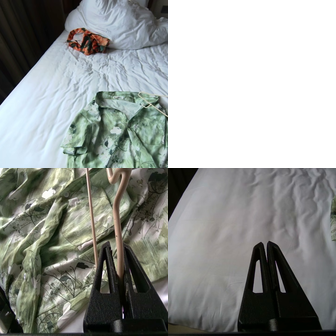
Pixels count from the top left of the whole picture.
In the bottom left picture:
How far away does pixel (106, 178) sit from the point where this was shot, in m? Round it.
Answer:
about 0.29 meters
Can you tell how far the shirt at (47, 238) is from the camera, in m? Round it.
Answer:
about 0.32 meters
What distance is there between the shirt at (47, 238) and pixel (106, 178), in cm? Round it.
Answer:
about 17 centimeters
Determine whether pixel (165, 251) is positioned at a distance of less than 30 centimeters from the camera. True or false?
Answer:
true
